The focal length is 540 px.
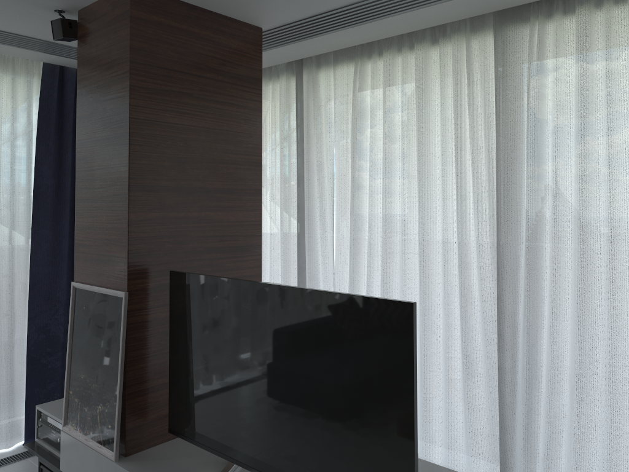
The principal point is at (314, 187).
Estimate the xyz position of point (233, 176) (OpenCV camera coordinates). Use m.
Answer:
(-0.42, -0.06, 2.80)

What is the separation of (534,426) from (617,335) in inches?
24.4

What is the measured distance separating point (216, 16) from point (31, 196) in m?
1.90

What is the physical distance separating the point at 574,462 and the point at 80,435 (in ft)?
7.43

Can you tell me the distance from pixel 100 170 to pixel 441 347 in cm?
203

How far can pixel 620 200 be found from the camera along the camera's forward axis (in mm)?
2435

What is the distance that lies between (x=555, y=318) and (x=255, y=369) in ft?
4.85

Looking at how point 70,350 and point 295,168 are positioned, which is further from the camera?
point 295,168

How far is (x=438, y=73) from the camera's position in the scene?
10.2 feet

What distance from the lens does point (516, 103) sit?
274cm

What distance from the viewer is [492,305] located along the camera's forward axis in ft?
9.24

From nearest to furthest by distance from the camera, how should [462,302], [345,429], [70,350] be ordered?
[345,429] < [70,350] < [462,302]

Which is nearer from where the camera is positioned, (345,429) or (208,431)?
(345,429)

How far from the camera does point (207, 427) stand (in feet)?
7.19

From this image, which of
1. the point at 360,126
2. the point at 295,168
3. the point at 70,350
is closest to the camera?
the point at 70,350

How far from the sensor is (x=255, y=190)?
115 inches

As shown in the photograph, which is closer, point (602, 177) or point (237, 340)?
point (237, 340)

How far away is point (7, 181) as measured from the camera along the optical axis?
3.56 metres

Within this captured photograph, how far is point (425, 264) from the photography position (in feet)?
9.99

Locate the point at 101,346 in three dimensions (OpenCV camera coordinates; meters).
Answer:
(-0.96, 0.71, 2.43)

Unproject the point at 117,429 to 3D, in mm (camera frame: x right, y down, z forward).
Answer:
(-828, 1013, 2276)

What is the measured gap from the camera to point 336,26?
9.67 feet

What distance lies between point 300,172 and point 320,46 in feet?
2.86
